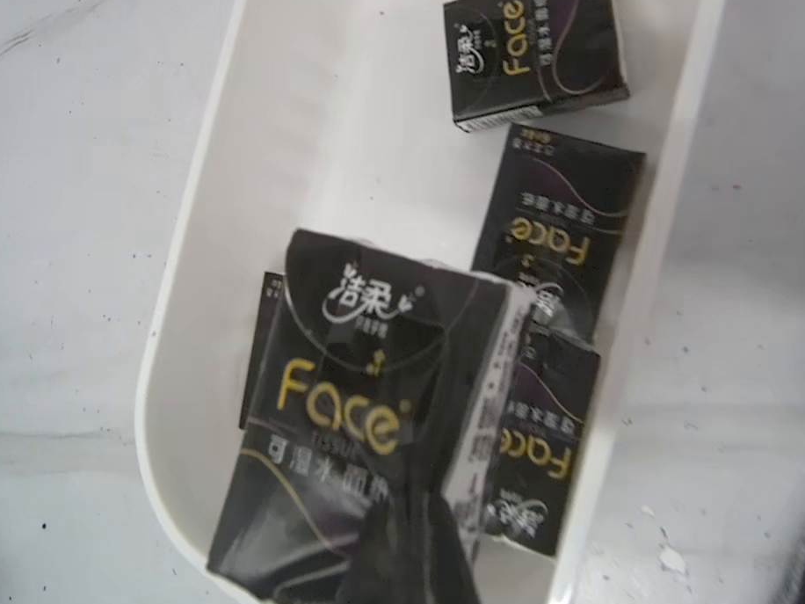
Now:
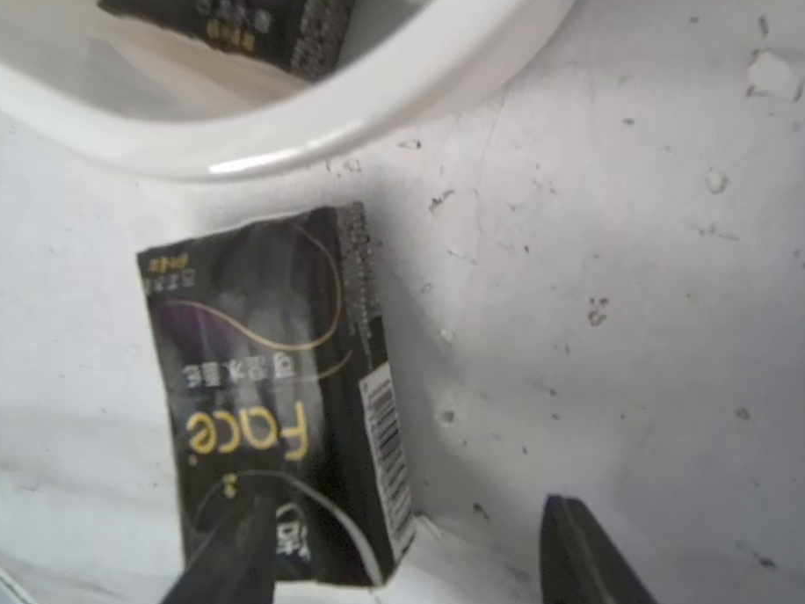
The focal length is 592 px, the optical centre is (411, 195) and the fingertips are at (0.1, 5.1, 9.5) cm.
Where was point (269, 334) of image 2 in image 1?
out of view
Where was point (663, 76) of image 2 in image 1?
[619, 554]
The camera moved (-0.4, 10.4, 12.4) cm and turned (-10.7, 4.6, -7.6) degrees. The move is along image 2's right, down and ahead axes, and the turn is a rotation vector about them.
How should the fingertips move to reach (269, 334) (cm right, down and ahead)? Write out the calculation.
In image 1: out of view, so can't triangulate
Depth ≈ 10.8 cm
Right of the camera = (x - centre x) * depth / focal length = (269 - 411) * 10.8 / 592 = -2.6 cm
Down from the camera = (y - centre y) * depth / focal length = (334 - 195) * 10.8 / 592 = 2.5 cm
From the fingertips = (right, down, depth) - fingertips = (-2.6, 2.5, 10.8) - (0.1, 5.1, 9.5) = (-2.7, -2.6, 1.3) cm
Between the fingers? no
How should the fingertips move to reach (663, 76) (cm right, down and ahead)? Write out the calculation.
In image 1: (619, 554)
Lens distortion: small, but non-square pixels can throw off triangulation
Depth ≈ 10.7 cm
Right of the camera ≈ 4.6 cm
Down from the camera ≈ -2.0 cm
From the fingertips = (right, down, depth) - fingertips = (4.6, -2.0, 10.7) - (0.1, 5.1, 9.5) = (4.5, -7.1, 1.2) cm
Between the fingers? no
